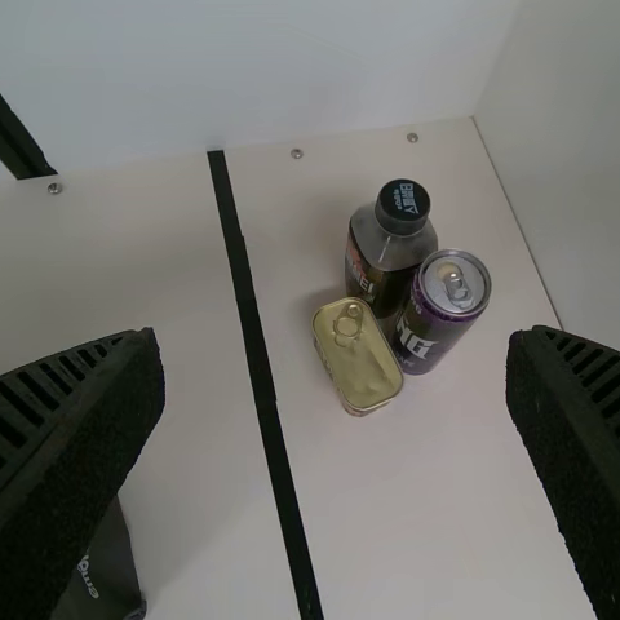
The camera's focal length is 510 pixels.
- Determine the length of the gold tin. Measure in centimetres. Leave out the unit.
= 10.3
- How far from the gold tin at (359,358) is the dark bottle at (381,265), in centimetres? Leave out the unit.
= 9.1
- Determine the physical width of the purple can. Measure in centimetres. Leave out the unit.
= 5.4
